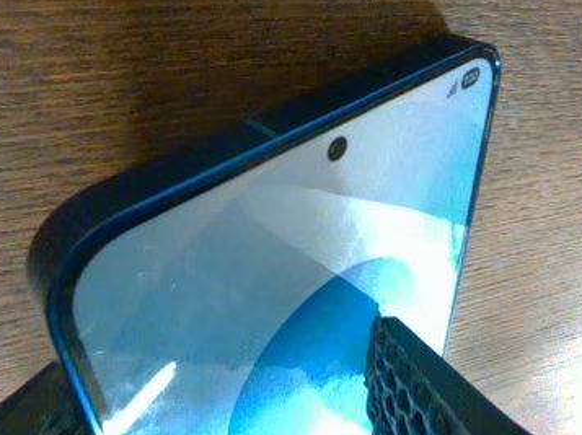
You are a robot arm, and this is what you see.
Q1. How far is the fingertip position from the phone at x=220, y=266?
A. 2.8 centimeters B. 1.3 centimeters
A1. A.

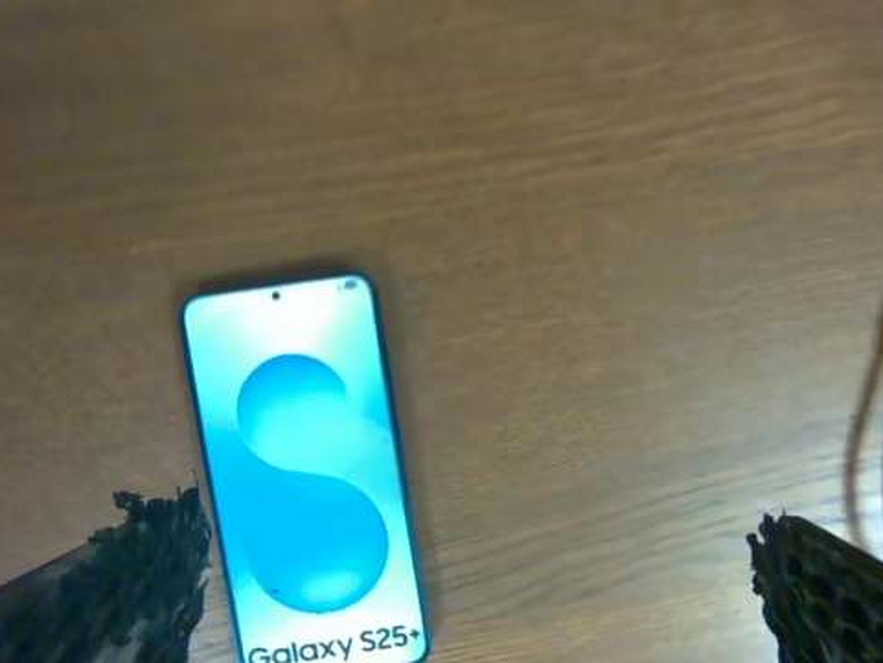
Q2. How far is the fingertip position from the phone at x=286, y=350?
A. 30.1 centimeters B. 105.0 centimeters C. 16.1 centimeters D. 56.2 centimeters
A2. C.

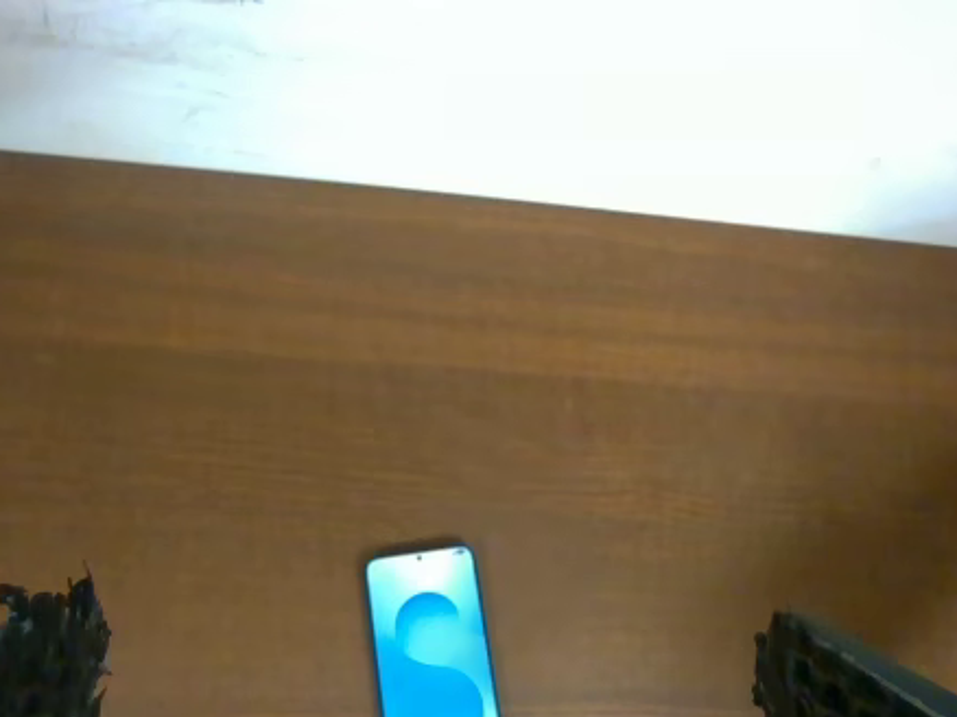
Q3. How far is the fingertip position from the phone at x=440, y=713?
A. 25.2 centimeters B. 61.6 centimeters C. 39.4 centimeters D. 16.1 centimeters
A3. C.

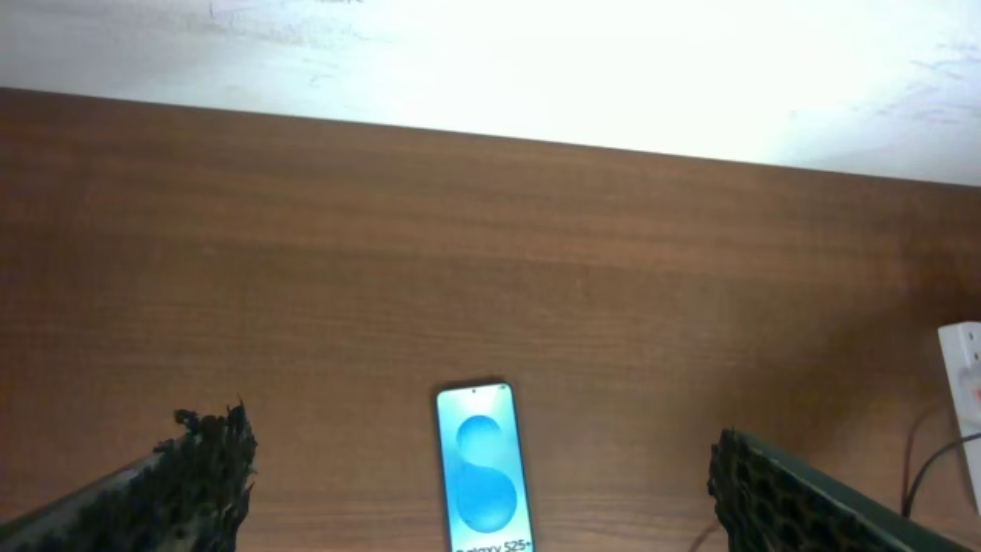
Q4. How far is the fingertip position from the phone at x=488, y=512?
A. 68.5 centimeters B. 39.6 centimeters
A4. B.

